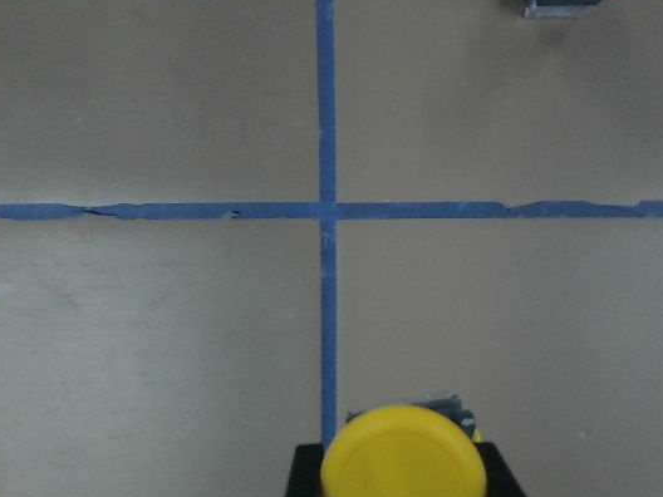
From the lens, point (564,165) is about 34.3 cm away.
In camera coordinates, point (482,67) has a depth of 33.8 cm.
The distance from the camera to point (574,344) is 35.8 cm.
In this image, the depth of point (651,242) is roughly 34.6 cm.
